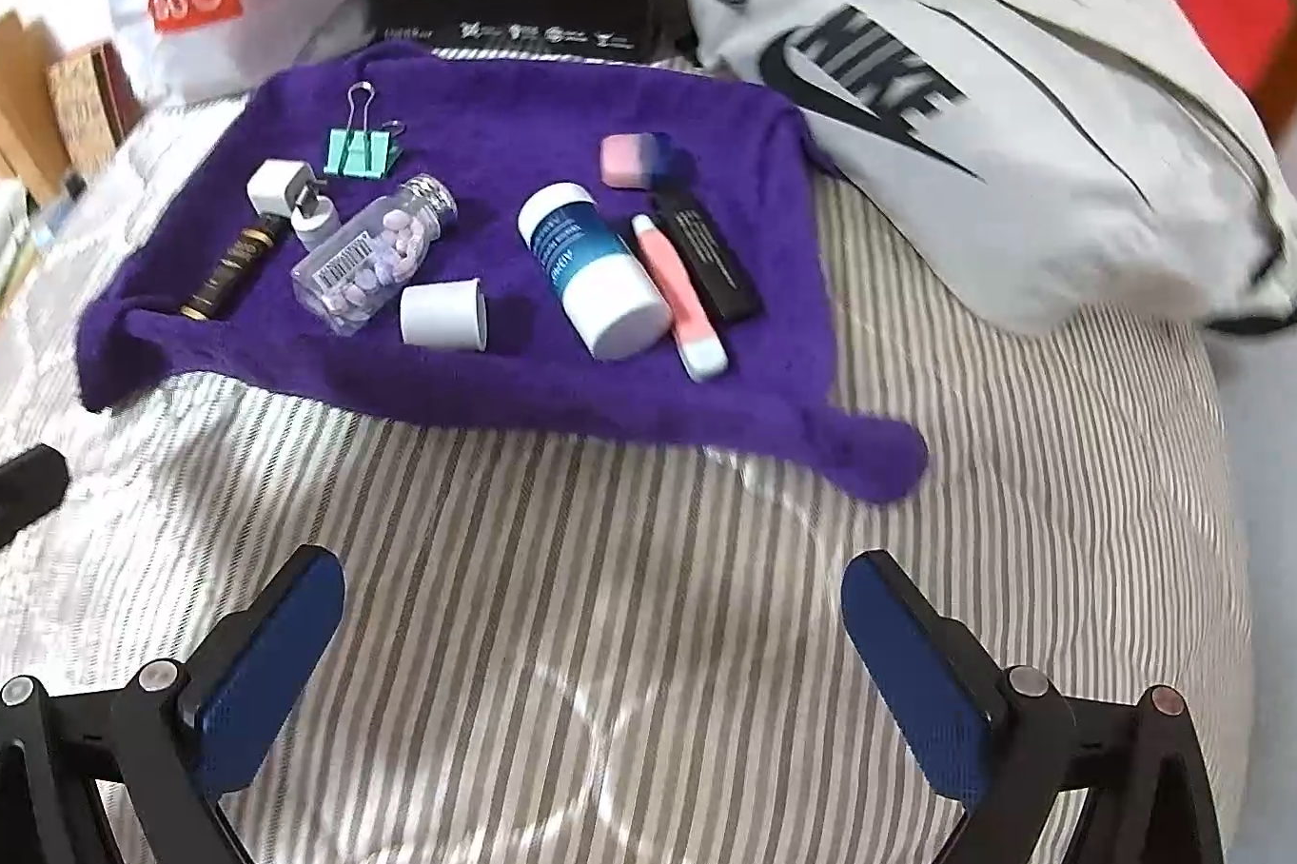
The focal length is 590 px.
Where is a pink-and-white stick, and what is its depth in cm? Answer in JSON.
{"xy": [677, 294], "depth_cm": 24.6}
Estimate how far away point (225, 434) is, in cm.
22.8
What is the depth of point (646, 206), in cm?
28.7
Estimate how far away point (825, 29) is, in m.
0.249
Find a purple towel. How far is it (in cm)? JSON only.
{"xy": [506, 118], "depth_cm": 32.0}
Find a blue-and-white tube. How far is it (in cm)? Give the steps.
Location: (592, 270)
Edges: (555, 293), (628, 247)
Size in the image = √((628 - 555)² + (293 - 247)²) = 86 px
Physical size ≈ 3.4 cm
Depth = focal length × physical size / size in the image = 590 × 3.4 / 86 = 23.3 cm
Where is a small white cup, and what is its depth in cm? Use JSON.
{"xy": [444, 313], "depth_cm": 22.4}
